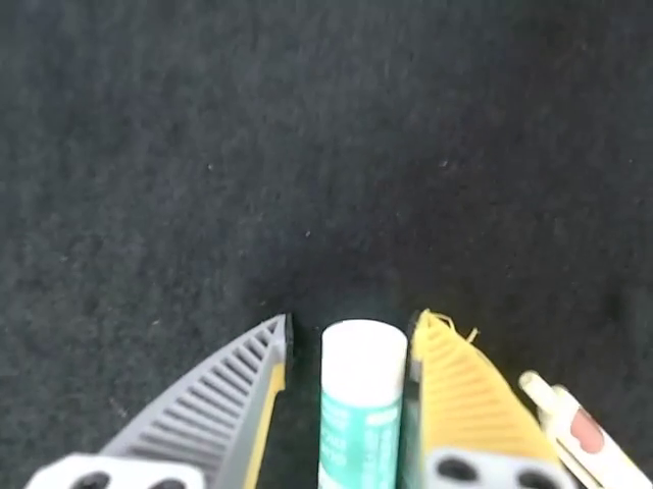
* **the surface at (194, 154) depth:** 134 mm.
* **depth at the surface at (566, 357):** 155 mm.
* **closer to camera (the surface at (352, 346) vs the surface at (606, 216)):** The surface at (352, 346).
* **the surface at (396, 52) z-depth:** 134 mm.
* **camera range to the surface at (447, 238):** 145 mm.
